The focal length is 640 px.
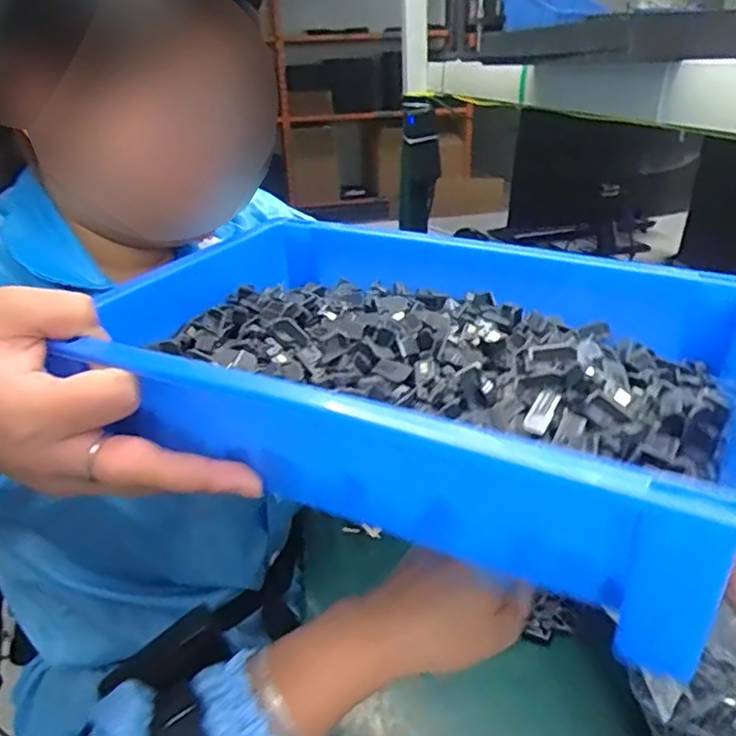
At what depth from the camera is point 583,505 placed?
0.198 metres

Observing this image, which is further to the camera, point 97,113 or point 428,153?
point 428,153

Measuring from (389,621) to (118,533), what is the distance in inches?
10.61

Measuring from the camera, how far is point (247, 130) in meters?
0.514

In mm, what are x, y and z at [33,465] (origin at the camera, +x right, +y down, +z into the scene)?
(-135, 39, 260)

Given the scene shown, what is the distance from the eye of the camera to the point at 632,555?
0.198m

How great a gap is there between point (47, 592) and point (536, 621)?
41.6cm

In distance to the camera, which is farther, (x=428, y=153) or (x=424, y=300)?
(x=428, y=153)

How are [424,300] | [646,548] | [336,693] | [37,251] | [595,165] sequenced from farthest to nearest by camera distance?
[595,165] → [37,251] → [424,300] → [336,693] → [646,548]

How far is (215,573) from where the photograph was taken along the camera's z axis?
54.2cm

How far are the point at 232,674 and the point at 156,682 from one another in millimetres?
49

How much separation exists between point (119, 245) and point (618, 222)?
1363 mm

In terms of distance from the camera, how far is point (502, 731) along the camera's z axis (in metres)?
0.499

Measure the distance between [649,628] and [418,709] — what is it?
1.211ft

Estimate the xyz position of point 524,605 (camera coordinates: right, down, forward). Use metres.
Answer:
(0.083, 0.126, 0.347)

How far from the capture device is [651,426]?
266 millimetres

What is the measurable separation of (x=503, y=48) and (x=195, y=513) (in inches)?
21.13

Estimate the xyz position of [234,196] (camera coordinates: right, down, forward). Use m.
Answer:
(-0.114, -0.148, 0.547)

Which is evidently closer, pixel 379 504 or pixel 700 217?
pixel 379 504

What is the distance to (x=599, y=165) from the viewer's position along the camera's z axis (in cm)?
147.9

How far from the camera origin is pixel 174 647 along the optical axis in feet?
1.201

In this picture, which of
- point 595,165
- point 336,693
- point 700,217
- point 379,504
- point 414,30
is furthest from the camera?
point 595,165

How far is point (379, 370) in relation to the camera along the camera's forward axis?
0.326 metres
